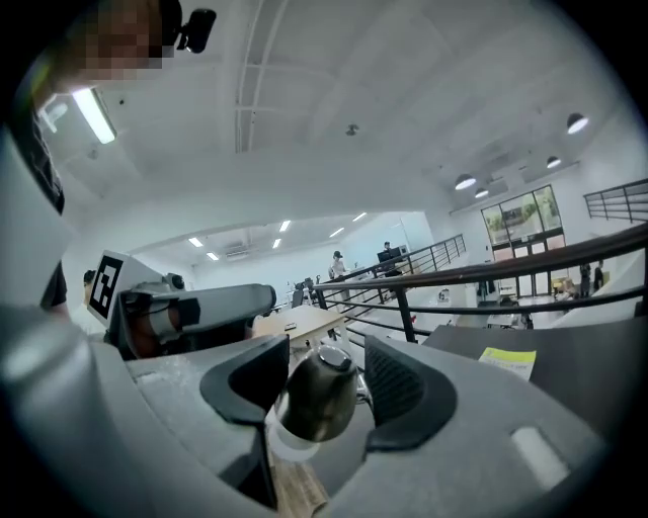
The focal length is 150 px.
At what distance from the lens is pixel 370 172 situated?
10.460ft

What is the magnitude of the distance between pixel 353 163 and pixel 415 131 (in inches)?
66.46

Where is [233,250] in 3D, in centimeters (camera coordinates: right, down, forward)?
(-377.4, -31.8, 567.8)

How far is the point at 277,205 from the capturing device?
2.278 metres

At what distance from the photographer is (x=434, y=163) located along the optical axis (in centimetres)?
366.4

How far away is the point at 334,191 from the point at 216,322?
9.723 feet

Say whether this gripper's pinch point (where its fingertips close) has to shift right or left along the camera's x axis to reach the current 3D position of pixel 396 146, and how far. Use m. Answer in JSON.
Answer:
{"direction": "right", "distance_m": 1.731}

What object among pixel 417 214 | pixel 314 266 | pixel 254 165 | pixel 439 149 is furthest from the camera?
pixel 314 266

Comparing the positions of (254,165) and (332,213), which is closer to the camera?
(254,165)

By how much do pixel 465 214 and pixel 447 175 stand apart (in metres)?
2.171

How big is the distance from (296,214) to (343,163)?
1.602 meters

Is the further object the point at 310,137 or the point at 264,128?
the point at 310,137

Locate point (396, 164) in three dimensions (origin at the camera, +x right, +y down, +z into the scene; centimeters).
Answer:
(200.3, -265.7, 368.1)

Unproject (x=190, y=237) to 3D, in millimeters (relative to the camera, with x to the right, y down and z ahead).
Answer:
(-1982, -308, 1800)

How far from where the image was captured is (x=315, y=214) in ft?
8.408

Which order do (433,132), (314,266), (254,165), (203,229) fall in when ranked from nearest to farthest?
1. (203,229)
2. (254,165)
3. (433,132)
4. (314,266)

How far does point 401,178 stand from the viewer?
3756 mm

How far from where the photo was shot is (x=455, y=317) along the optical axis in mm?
4371

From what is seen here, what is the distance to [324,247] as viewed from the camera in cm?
705.6

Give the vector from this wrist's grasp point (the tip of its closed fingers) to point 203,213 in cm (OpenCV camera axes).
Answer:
(-173.6, -68.3, 167.2)

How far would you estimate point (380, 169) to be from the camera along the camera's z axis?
3.355 metres

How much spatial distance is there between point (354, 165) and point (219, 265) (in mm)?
6080

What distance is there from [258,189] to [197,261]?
17.308ft

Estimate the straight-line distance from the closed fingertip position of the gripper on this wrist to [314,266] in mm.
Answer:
6837

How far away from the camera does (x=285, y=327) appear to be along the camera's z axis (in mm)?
1512

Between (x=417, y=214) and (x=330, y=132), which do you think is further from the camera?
(x=417, y=214)

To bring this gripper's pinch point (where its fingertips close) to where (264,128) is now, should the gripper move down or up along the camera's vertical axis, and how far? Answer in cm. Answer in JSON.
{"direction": "up", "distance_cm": 210.1}
